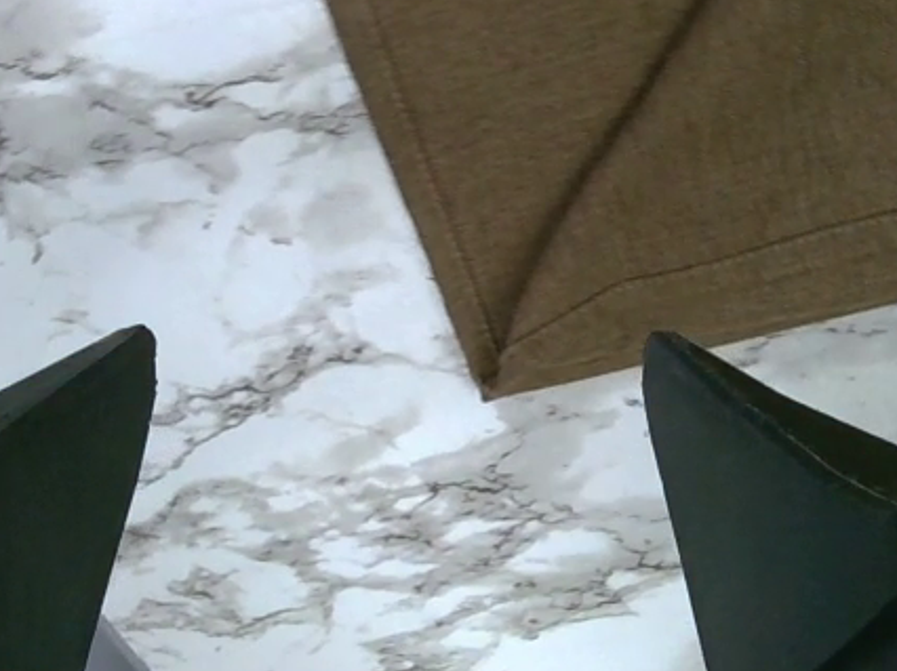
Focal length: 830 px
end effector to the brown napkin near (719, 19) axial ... 11 cm
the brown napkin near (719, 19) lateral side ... right
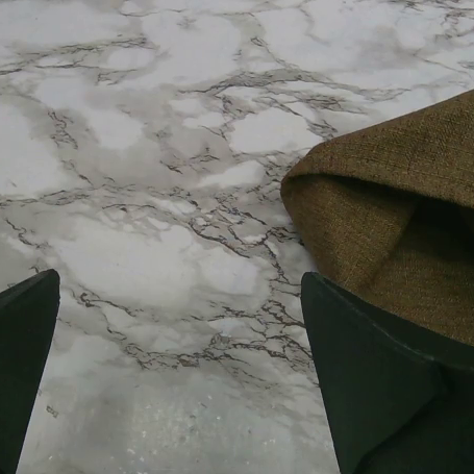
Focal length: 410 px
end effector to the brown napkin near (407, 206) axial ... 5 cm
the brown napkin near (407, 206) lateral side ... right
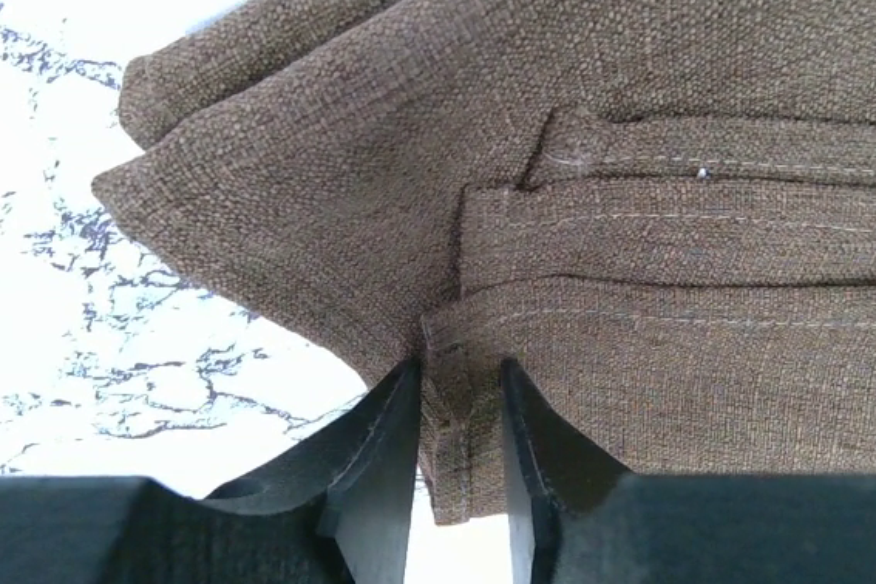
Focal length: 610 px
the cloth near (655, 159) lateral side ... right
